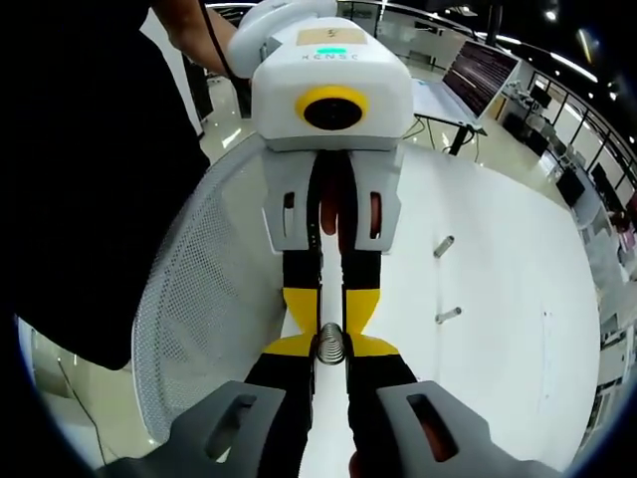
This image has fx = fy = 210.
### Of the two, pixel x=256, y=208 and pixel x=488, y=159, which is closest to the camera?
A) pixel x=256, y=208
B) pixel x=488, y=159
A

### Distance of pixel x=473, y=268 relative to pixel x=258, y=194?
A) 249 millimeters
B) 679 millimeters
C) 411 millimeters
C

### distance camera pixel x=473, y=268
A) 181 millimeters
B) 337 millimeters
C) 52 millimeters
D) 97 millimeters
B

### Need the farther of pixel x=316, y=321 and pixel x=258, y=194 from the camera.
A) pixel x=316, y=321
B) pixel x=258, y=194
B

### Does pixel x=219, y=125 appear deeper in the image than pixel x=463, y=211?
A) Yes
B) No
A

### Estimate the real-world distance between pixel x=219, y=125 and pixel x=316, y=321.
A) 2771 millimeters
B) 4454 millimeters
A

